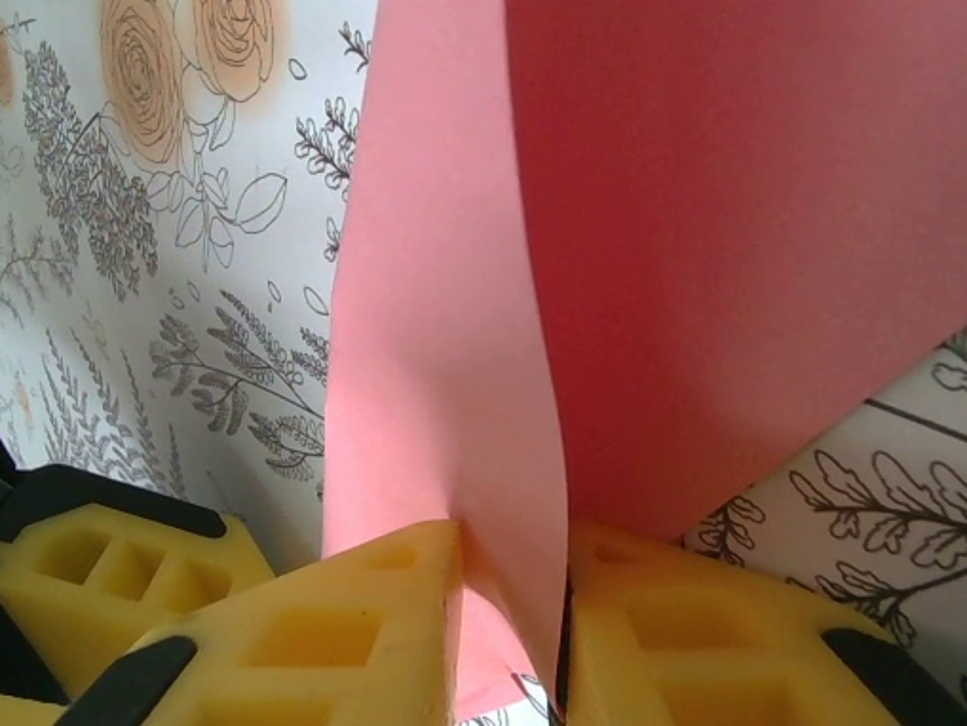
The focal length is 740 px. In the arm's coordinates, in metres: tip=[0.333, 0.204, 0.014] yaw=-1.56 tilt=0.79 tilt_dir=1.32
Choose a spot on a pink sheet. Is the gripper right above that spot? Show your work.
Pink sheet: pixel (806, 135)
Going straight down, the gripper lands at: (507, 551)
Gap right in the picture ≈ 0.033 m
Gap up in the picture ≈ 0.053 m
Picture right, in the arm's axes = (cos(yaw), sin(yaw)) = (cos(-1.56), sin(-1.56)) = (0.011, -1.000)
Picture up, in the arm's axes = (-sin(yaw), cos(yaw)) = (1.000, 0.011)
Move = gap right × picture right + gap up × picture up = 0.033 × (0.011, -1.000) + 0.053 × (1.000, 0.011) = (0.053, -0.032) m
Goal = tip + move = (0.333, 0.204) + (0.053, -0.032) = (0.386, 0.172) m
Length of the move = √(0.053² + (-0.032)²) = 0.062 m
Lined up (within 0.02 m)? 0.062 ≥ 0.02, so no
